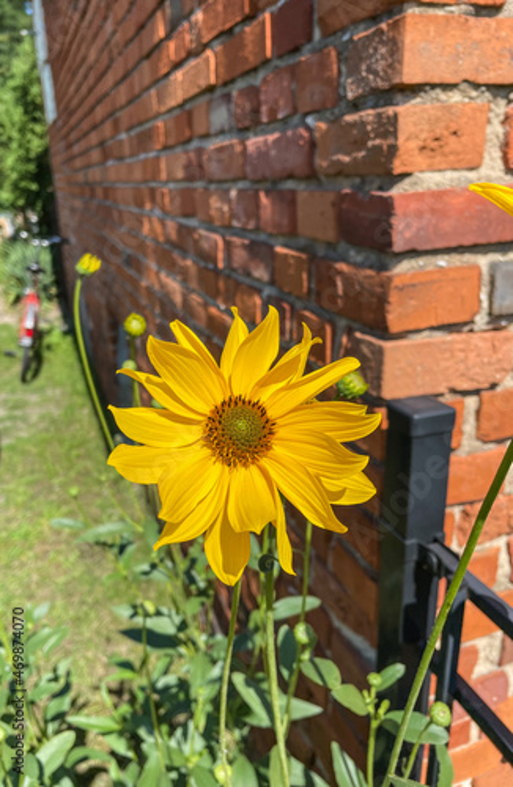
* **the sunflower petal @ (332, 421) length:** 3.2 centimeters
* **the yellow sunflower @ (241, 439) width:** 9.0 centimeters
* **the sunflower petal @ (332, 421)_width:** 1.1 centimeters
